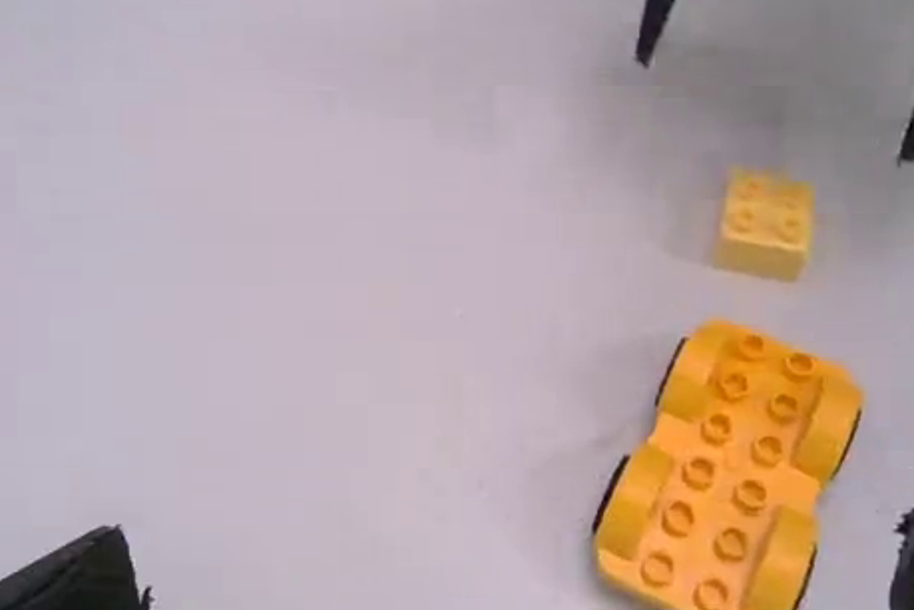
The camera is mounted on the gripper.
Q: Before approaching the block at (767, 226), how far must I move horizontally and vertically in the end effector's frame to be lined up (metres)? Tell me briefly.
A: It's 0.094 metres to the right and 0.035 metres down.
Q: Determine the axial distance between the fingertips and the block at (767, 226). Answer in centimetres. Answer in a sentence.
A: The gripper's remaining advance to be level with the block at (767, 226) is 19.8 centimetres.
